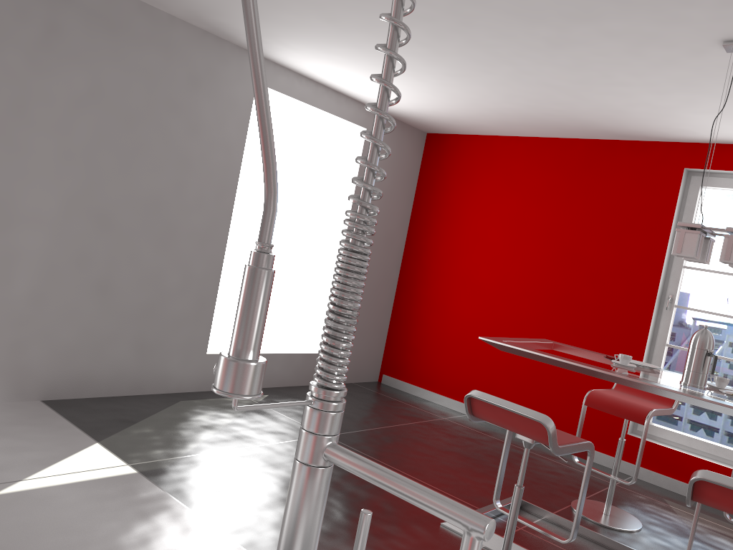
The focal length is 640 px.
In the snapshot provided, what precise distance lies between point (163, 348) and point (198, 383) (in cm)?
47

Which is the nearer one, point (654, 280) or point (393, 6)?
point (393, 6)

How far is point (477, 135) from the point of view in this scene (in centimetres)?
609

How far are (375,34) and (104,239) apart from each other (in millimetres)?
2156

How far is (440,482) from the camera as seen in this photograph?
3935mm

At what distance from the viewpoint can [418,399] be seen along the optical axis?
6.11 metres

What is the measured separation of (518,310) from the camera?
18.5 feet

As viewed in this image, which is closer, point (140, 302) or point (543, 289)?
point (140, 302)

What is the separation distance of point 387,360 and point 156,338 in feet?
8.74

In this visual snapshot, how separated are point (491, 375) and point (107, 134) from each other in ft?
12.3

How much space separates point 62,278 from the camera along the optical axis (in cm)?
397

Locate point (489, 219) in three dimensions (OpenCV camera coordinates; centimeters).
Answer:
(115, -51, 592)

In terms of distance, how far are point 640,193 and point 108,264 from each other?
13.2 ft

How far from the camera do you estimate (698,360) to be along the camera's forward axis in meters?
2.89

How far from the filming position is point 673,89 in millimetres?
3767

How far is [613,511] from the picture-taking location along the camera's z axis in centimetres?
398

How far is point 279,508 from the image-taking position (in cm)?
312

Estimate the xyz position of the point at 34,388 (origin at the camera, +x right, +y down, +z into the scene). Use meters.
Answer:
(-2.07, 0.71, 3.96)

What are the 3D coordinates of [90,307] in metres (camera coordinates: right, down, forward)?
(-1.80, 0.21, 4.14)

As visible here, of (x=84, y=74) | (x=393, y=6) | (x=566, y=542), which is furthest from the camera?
(x=84, y=74)

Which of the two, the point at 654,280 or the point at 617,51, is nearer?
the point at 617,51

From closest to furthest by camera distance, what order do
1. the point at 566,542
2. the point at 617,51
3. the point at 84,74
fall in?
1. the point at 566,542
2. the point at 617,51
3. the point at 84,74

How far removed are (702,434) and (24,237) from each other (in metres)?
4.84
